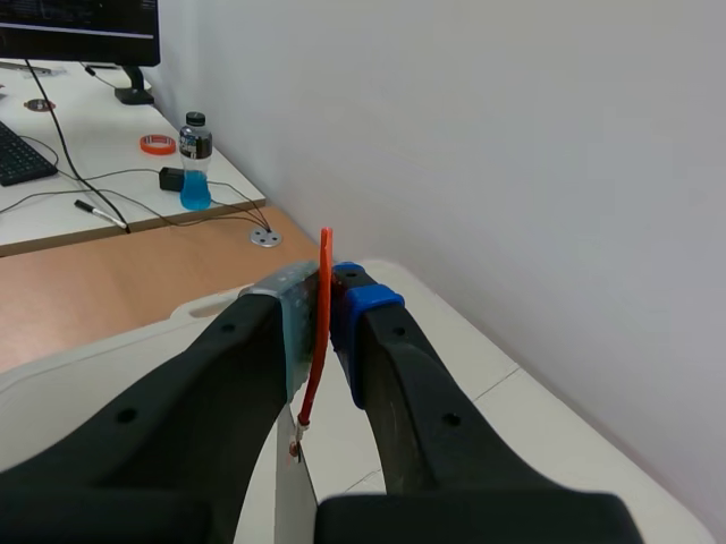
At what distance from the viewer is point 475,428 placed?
6.3 cm

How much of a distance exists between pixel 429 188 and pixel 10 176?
3.000 feet

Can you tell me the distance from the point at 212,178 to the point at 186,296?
44.3cm

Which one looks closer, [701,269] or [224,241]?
[701,269]

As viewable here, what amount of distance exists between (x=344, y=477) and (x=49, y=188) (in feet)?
3.18

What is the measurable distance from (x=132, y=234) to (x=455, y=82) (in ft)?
2.38

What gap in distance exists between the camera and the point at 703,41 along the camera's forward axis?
454 mm

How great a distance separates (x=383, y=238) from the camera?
2.944 feet

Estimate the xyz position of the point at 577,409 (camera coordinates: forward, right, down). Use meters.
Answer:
(0.677, 0.320, 0.217)

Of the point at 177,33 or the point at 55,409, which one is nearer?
the point at 55,409

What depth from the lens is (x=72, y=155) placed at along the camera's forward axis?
3.614ft

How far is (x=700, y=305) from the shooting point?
0.52 m

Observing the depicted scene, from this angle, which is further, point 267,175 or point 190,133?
point 267,175

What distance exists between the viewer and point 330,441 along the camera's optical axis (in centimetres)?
44.3

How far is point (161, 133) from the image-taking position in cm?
130.6

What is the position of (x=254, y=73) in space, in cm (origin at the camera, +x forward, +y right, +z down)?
(107.4, -28.0, -47.8)

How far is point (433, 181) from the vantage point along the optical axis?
30.15 inches

